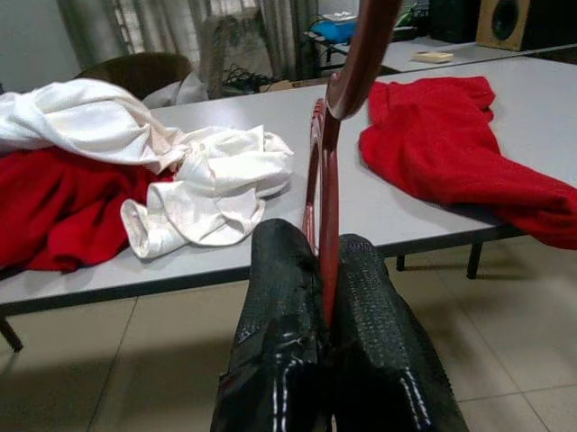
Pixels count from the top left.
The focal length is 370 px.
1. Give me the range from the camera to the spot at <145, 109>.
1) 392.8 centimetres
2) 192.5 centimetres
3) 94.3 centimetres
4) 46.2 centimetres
4)
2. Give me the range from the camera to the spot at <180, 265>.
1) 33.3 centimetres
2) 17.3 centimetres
1)
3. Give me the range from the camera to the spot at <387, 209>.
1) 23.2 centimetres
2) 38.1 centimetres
2)
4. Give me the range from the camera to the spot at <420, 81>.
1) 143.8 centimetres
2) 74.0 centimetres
2)
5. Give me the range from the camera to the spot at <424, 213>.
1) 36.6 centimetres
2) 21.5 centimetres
1)
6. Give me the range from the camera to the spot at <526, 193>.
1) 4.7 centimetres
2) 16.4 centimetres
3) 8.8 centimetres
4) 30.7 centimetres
4)
